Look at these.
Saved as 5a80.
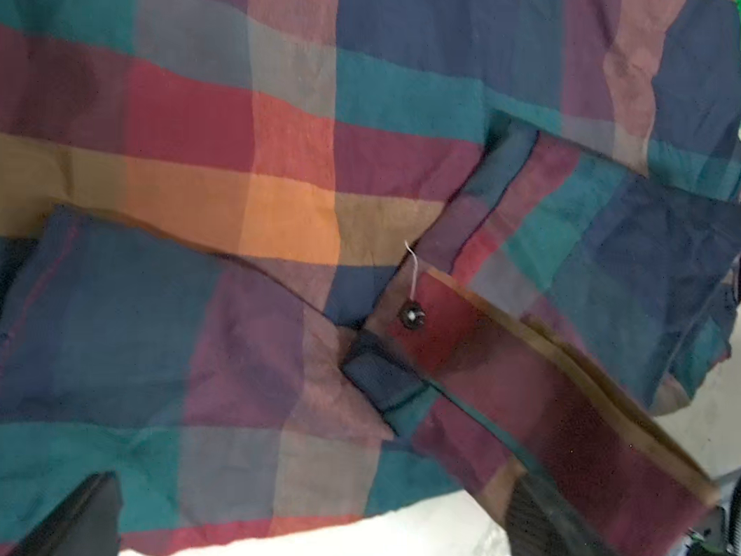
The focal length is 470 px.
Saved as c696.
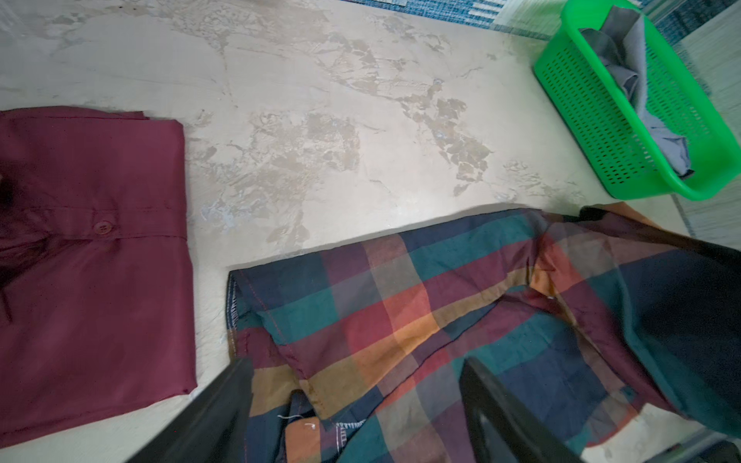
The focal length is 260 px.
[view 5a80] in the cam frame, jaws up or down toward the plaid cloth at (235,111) up
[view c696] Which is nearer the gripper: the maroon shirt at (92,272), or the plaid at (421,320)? plaid
